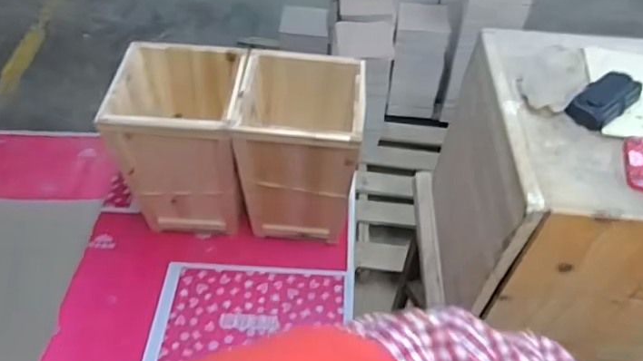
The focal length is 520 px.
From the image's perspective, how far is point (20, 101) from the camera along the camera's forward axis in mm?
2269

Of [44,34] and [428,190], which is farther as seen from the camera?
[44,34]

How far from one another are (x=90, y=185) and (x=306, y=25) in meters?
0.967

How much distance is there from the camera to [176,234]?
4.152 ft

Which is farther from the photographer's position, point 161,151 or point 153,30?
point 153,30

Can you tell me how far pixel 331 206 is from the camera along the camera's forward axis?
1216 millimetres

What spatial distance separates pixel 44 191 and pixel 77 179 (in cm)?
36.6

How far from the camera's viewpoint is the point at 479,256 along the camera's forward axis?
69.2cm

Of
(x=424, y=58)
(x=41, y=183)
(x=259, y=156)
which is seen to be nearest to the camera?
(x=259, y=156)

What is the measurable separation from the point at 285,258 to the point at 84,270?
44.5 centimetres

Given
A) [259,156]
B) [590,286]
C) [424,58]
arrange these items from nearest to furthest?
1. [590,286]
2. [259,156]
3. [424,58]

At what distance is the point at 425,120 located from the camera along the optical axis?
185.8 cm

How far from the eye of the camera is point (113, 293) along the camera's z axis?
116.8 centimetres

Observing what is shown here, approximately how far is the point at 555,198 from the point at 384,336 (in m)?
0.351

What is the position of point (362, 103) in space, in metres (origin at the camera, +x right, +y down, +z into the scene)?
(0.081, -0.151, 1.020)

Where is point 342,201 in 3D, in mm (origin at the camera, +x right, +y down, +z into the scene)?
(50, 50, 1222)

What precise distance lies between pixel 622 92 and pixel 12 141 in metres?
1.926

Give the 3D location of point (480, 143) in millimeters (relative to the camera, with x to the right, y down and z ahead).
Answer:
(222, -51, 717)

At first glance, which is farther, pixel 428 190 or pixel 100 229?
pixel 100 229

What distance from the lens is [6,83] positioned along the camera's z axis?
2255mm

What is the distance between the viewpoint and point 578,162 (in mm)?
585

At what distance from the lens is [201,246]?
1.248 meters

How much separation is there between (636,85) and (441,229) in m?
0.398
